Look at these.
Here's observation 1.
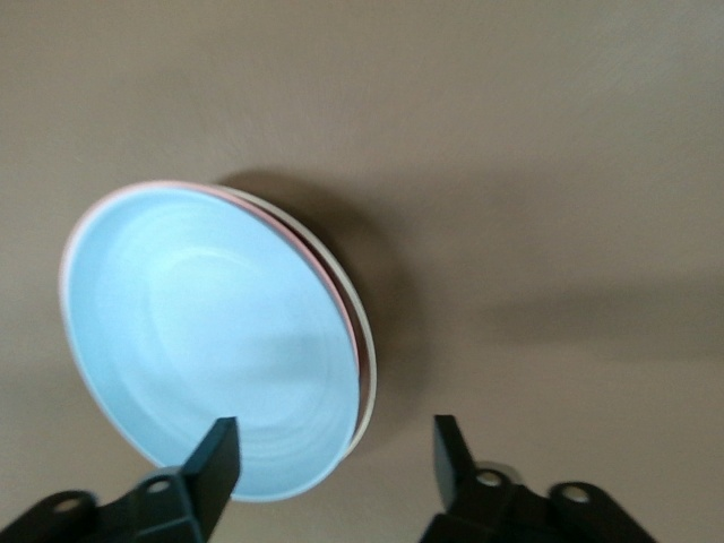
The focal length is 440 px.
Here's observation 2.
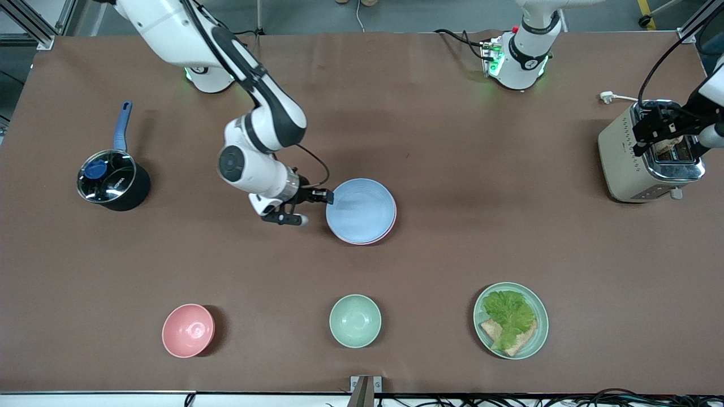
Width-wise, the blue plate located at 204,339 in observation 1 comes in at 18.8 cm.
